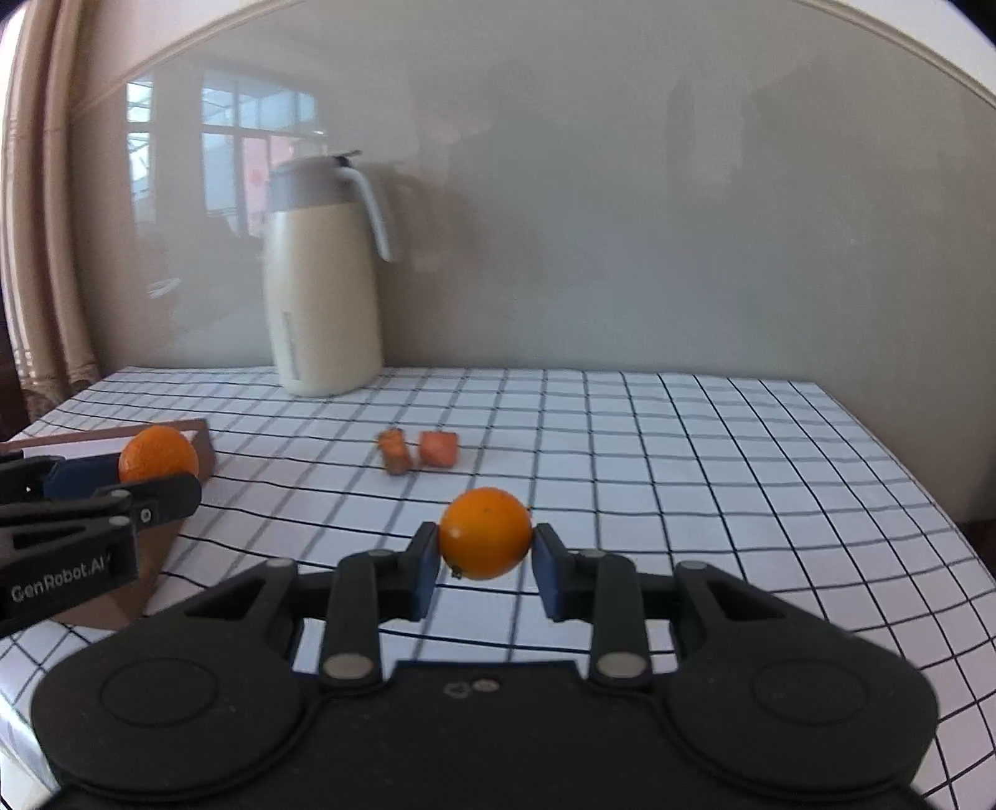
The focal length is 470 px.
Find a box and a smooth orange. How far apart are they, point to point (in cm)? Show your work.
Box: at (112, 611), depth ≈ 19.7 cm
Smooth orange: at (485, 529), depth ≈ 13.9 cm
Difference in the image plane ≈ 24.4 cm
Depth difference = 19.7 - 13.9 = 5.8 cm
Distance = sqrt(difference in the image plane^2 + depth difference^2) = sqrt(24.4^2 + 5.8^2) = 25.1 cm
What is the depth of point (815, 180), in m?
0.419
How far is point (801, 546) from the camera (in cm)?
27.0
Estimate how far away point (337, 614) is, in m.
0.070
